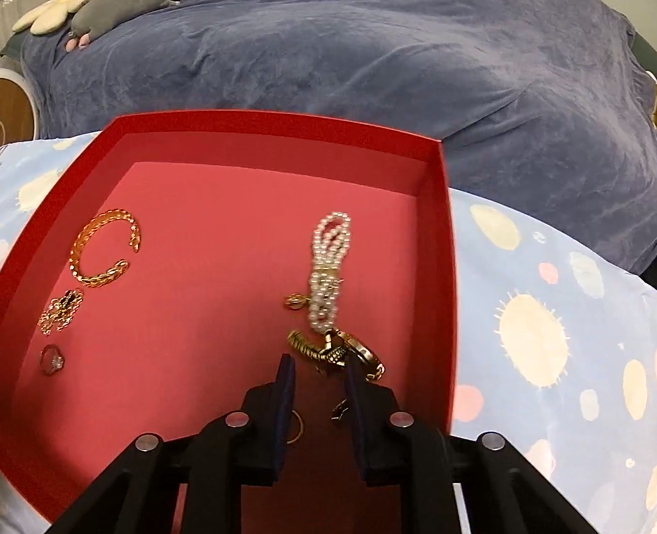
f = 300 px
Q: Given 0.1 m, is the spot at 437,441 nearer the camera than that? True or false?
A: true
Q: What distance is the spot at 380,266 from the camera at?
A: 0.170 m
Q: Need depth of the spot at 127,328 from the camera.
A: 0.140 m
